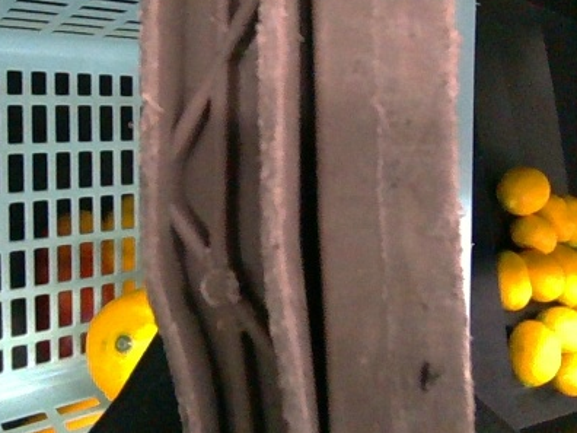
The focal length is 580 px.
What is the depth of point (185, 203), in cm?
7.4
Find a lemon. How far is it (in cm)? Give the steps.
Pixel: (539, 360)
Endpoints: (535, 321), (535, 385)
Size in the image = 385 - 321 = 64 px
Actual size ≈ 8.2 cm
Distance from the camera = focal length · actual size / size in the image = 580 · 8.2 / 64 = 74.3 cm
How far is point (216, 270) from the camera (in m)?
0.07
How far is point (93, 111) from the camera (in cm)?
33.9
